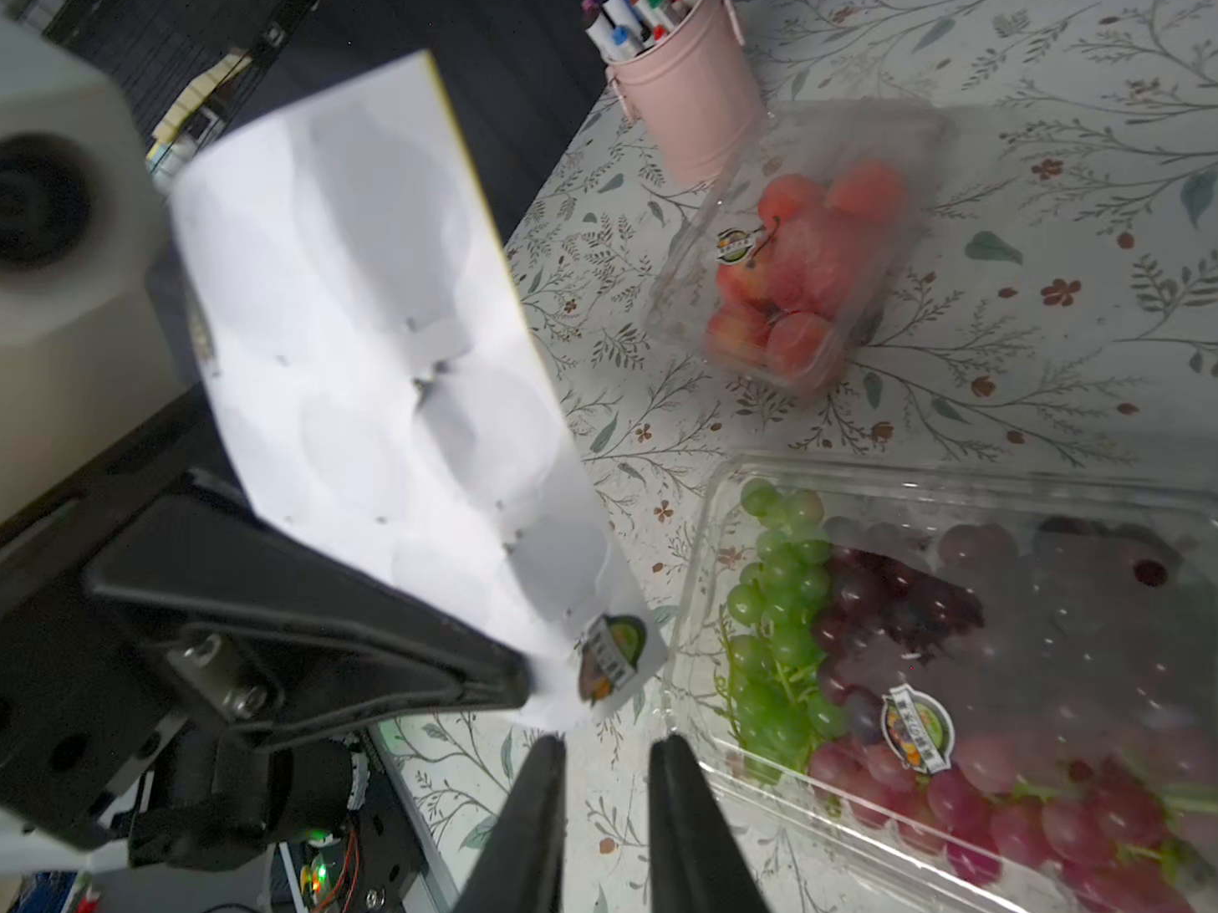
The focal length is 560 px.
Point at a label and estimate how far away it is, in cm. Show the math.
Position in the image: (916, 721)
Edges: (894, 749), (944, 709)
Apparent size = √((944 - 894)² + (749 - 709)²) = 64 px
True size ≈ 2.0 cm
Distance = focal length · true size / apparent size = 560 · 2.0 / 64 = 17.5 cm
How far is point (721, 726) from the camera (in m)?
0.304
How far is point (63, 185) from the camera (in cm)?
8.3
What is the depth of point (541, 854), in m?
0.071
